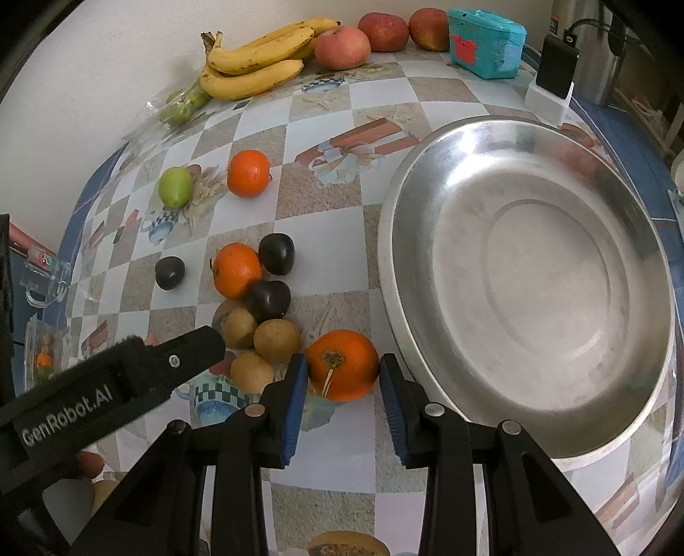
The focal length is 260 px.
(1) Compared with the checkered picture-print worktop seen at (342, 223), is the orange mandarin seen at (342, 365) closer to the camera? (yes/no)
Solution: yes
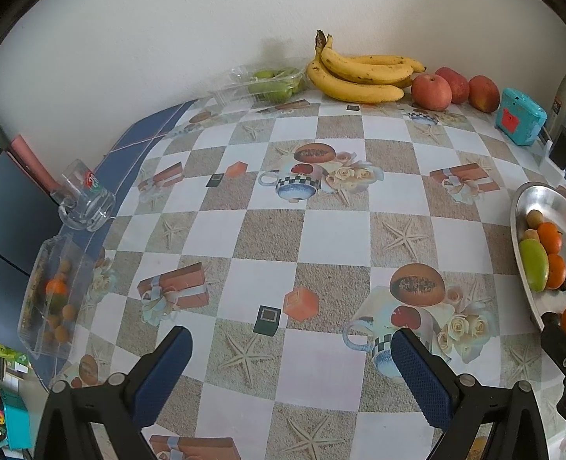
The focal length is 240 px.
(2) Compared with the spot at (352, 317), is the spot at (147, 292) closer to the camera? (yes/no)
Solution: no
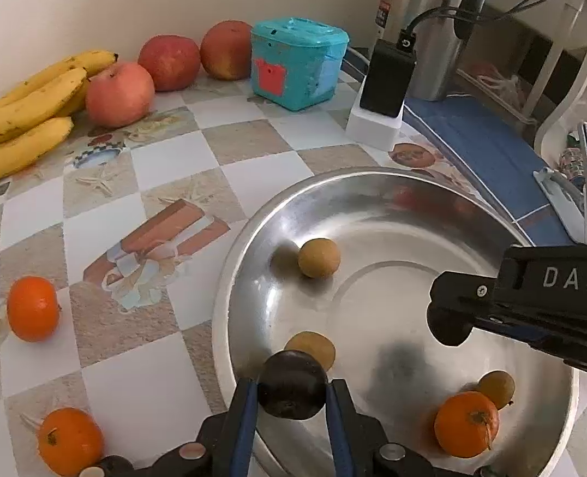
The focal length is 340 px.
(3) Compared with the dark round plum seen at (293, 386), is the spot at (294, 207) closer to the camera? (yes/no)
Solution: no
